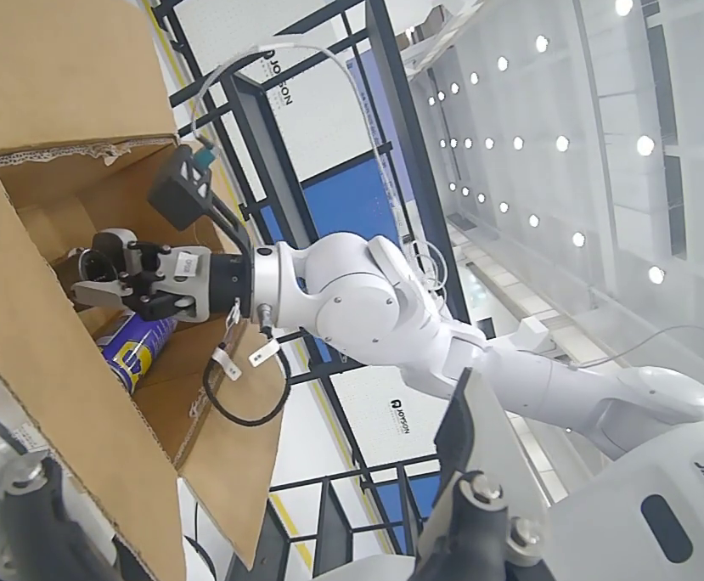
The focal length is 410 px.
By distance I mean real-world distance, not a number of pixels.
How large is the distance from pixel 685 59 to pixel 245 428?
4.885m

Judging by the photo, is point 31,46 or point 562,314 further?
point 562,314

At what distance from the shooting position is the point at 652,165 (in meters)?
4.499

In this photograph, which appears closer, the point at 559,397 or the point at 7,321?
the point at 7,321

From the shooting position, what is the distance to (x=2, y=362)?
121 millimetres

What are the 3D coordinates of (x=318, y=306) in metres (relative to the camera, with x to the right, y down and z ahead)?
(-0.029, 0.013, 0.357)

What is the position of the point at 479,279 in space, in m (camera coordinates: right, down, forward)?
(1.797, -0.140, 6.406)

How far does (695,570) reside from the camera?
1.061 feet

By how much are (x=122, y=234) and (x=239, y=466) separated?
0.254m

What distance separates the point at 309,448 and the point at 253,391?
280.2 centimetres

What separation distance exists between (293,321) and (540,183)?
6.059 m

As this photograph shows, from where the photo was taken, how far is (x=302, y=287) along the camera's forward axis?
1.226ft

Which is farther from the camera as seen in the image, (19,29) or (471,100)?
(471,100)

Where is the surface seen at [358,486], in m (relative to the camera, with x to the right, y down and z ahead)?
(0.087, 1.698, 3.436)

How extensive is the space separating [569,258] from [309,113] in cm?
412.5

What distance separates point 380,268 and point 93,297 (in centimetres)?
25.2

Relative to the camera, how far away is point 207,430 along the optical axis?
1.045 ft

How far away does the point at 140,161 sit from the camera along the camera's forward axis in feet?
1.530

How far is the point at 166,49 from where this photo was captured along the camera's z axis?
109.58 inches

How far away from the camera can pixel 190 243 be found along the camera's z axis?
0.503 metres

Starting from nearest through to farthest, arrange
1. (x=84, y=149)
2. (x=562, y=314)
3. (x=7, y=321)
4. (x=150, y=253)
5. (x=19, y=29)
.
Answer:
1. (x=7, y=321)
2. (x=19, y=29)
3. (x=84, y=149)
4. (x=150, y=253)
5. (x=562, y=314)

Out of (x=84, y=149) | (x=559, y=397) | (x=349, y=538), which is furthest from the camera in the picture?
(x=349, y=538)

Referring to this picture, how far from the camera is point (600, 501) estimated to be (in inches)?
16.88
